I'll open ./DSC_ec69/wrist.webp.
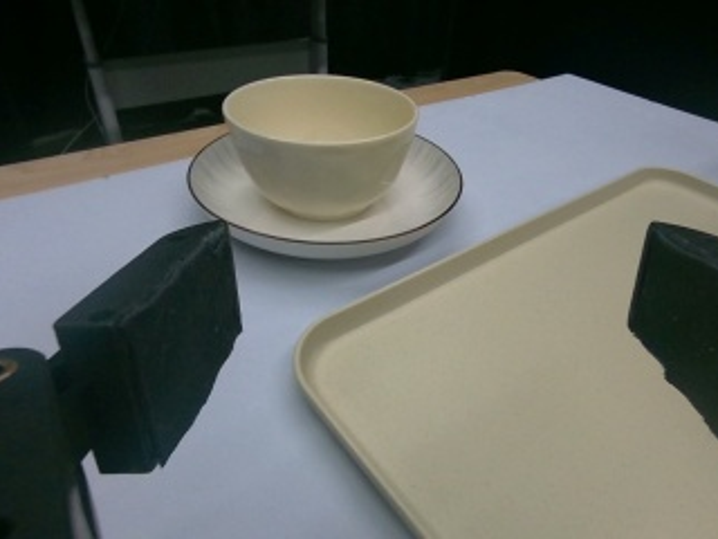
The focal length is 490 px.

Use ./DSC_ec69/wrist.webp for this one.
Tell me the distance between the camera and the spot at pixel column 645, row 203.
Approximately 14.6 inches
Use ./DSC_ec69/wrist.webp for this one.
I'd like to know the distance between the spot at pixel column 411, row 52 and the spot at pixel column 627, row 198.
Approximately 96.7 inches
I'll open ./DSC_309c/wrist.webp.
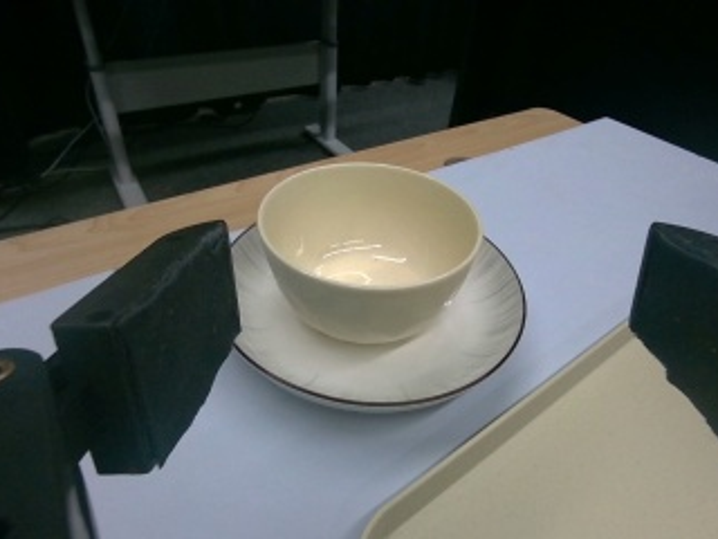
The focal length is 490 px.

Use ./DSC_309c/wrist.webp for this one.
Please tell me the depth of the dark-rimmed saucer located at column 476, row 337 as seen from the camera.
Approximately 11.1 inches
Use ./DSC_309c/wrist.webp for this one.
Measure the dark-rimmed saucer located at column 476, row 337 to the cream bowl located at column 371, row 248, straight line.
Approximately 3.8 inches
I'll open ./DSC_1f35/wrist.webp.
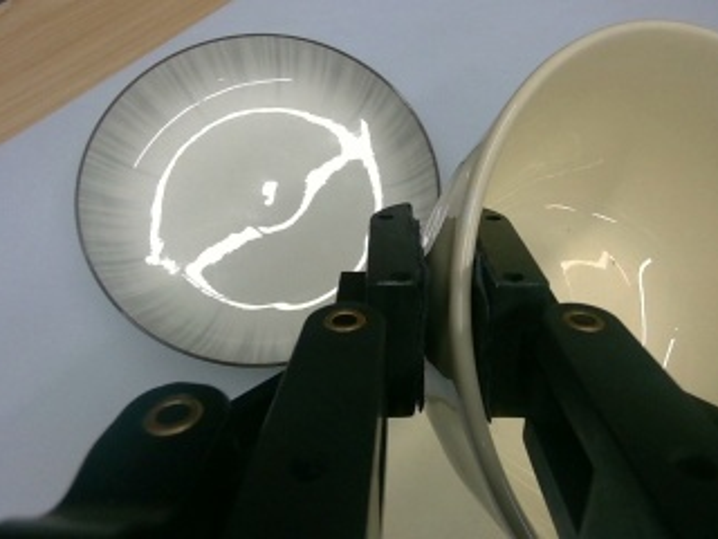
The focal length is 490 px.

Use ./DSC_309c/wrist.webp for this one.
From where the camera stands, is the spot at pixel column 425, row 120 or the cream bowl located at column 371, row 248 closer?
The cream bowl located at column 371, row 248
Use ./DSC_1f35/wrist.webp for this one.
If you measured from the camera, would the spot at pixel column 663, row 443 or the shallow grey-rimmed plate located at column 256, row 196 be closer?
The spot at pixel column 663, row 443
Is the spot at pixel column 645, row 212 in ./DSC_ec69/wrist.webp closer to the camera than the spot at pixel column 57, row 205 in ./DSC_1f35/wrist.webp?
No
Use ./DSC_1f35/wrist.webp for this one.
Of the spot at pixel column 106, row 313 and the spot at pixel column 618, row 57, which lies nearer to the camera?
The spot at pixel column 618, row 57
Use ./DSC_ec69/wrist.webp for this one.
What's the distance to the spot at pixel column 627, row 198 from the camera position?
Approximately 14.8 inches
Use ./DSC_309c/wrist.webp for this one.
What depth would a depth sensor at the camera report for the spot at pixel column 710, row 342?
Approximately 2.9 inches
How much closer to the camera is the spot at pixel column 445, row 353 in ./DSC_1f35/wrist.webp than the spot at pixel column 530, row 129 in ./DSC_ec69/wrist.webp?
16.0 inches
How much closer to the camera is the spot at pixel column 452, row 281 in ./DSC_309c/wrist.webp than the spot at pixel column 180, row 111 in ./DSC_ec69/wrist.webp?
71.1 inches
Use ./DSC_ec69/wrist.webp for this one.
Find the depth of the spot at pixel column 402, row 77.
Approximately 103.2 inches
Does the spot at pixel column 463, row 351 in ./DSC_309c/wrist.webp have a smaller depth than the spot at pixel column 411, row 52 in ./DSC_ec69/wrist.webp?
Yes
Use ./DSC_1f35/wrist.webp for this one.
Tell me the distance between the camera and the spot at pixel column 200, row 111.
Approximately 11.0 inches
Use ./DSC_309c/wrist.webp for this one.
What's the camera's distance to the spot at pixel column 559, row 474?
Approximately 8.9 inches
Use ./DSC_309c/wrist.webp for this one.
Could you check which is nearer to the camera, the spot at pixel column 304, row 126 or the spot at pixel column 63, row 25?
The spot at pixel column 63, row 25
